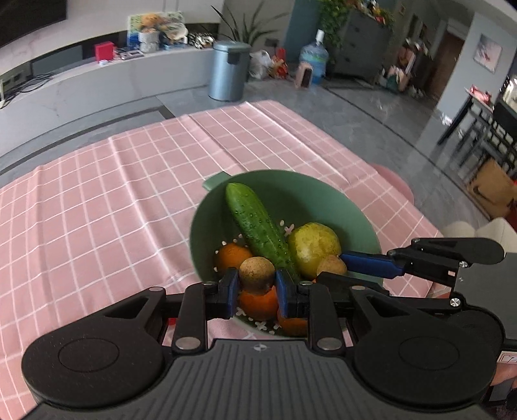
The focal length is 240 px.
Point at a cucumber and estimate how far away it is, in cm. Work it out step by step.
Location: (264, 239)
Opposite edges: (246, 241), (276, 225)
Size in pixels = √((276 - 246)² + (241 - 225)²) = 34 px
Physical size ≈ 3.5 cm
Depth = focal length × physical size / size in pixels = 240 × 3.5 / 34 = 24.7 cm
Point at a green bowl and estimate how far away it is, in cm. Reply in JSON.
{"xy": [295, 199], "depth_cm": 30.0}
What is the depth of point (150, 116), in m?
1.216
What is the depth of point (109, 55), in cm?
105.4
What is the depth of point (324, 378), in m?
0.047
